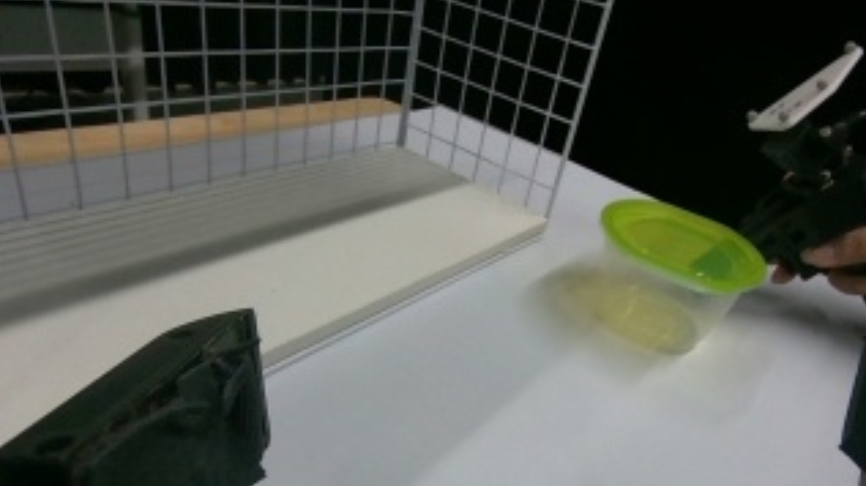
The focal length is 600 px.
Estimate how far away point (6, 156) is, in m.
0.38
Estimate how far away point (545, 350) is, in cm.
34.0
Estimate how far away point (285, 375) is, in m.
0.28
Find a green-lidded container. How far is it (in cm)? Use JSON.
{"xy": [667, 298], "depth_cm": 35.6}
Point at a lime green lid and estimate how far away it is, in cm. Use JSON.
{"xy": [681, 244], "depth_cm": 41.3}
